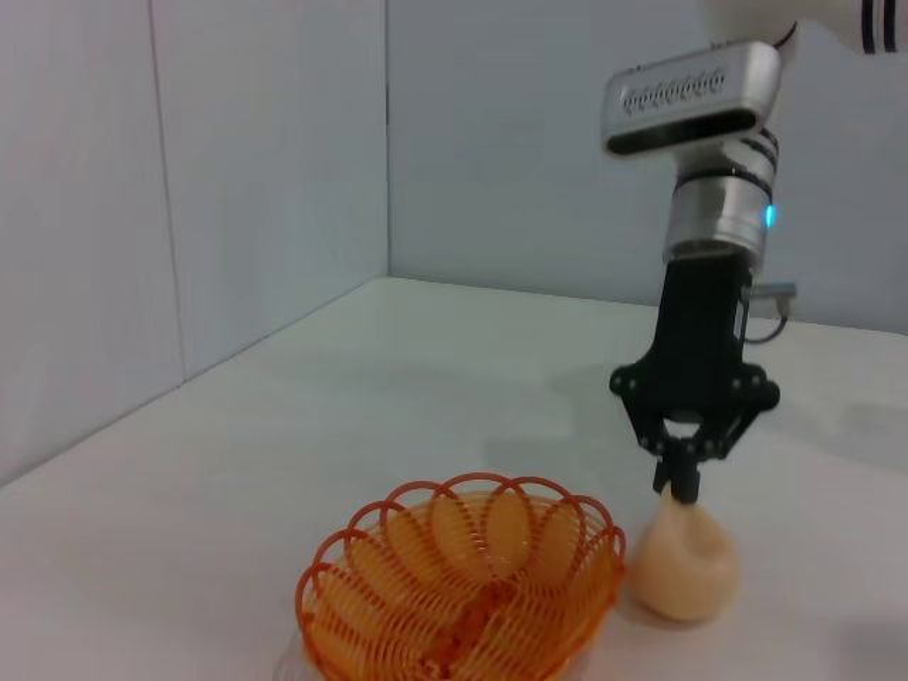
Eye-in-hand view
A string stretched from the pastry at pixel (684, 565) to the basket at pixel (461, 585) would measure 10.9 cm.
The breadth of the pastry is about 5.3 cm.
